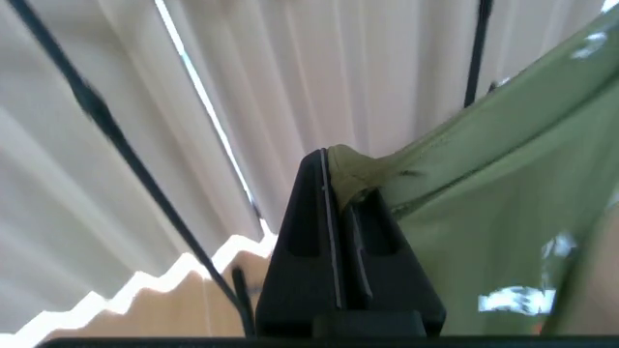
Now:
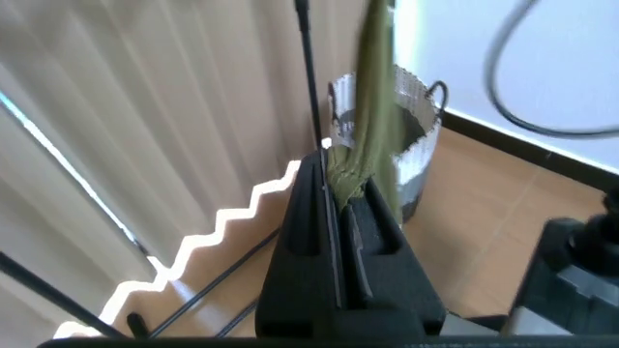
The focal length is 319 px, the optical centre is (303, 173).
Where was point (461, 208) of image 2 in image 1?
out of view
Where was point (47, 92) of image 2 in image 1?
[215, 51]
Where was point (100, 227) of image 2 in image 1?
[228, 181]
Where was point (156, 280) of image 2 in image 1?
[262, 242]
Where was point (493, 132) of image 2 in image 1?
out of view
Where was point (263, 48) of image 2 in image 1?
[422, 33]
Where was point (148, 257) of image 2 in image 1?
[260, 219]
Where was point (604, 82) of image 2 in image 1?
out of view
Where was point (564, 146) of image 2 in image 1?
out of view
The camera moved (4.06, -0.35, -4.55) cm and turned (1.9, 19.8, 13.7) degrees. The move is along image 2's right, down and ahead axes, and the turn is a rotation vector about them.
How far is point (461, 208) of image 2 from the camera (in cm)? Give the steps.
Match in image 1: out of view, so can't triangulate
Depth ≈ 119.4 cm
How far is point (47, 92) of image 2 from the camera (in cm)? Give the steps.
Match in image 1: (215, 51)
Lens distortion: small
Without the rotation = (215, 51) rotated by (-1.9, -19.8, -13.7) degrees = (48, 84)
Disparity in y = 84 − 92 = -8 px, too small to triangulate
Depth ≈ 66.9 cm
